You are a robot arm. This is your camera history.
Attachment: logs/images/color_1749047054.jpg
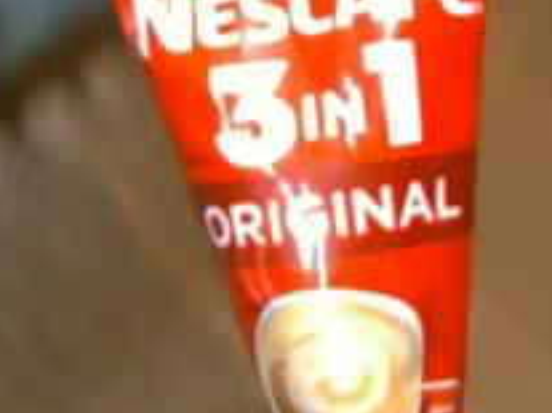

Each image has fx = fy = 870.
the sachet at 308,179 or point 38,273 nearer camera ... the sachet at 308,179
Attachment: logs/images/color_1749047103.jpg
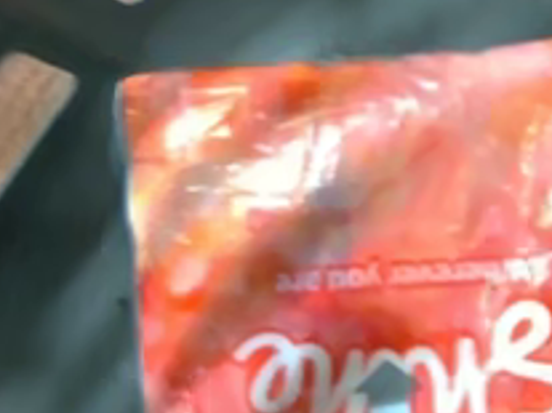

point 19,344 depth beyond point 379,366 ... 4.5 centimeters
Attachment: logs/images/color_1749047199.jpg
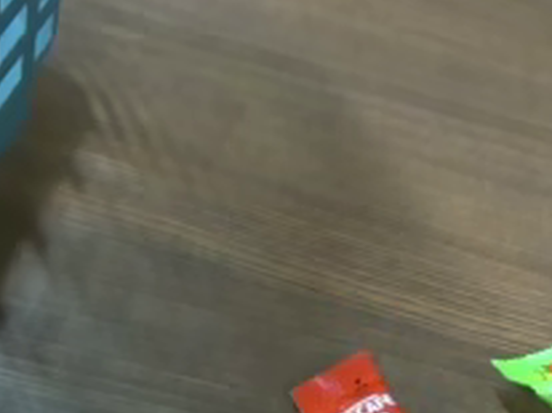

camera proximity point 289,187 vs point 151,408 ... point 151,408
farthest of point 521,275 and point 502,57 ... point 502,57
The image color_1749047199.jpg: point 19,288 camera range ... 33.5 centimeters
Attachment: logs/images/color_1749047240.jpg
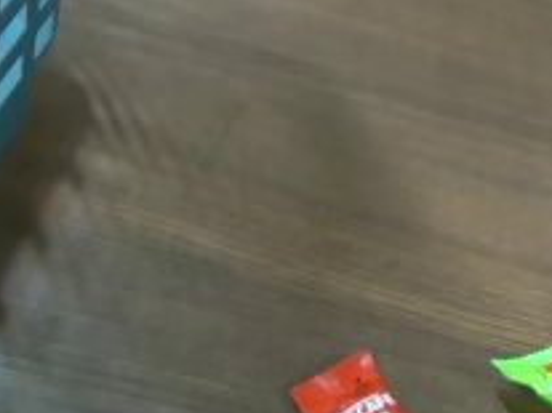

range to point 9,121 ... 35.5 centimeters
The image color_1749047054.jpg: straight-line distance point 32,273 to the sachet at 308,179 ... 39.6 centimeters
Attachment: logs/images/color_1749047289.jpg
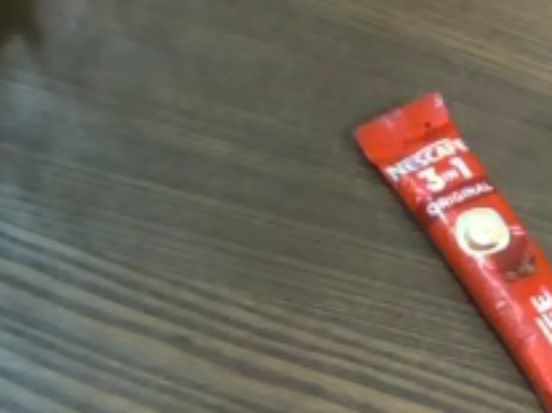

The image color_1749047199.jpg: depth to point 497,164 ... 43.2 centimeters
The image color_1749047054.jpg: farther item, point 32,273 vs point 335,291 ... point 32,273
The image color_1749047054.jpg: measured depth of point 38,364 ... 43.9 centimeters
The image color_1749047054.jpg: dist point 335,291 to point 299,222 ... 0.6 centimeters
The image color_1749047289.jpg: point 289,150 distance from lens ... 28.7 centimeters
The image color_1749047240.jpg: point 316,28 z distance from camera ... 48.5 centimeters
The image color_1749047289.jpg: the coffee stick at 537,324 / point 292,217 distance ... 8.2 centimeters
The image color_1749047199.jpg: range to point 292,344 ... 33.5 centimeters
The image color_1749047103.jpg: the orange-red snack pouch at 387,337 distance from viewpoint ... 7.4 centimeters
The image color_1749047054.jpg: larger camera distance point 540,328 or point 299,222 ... point 540,328
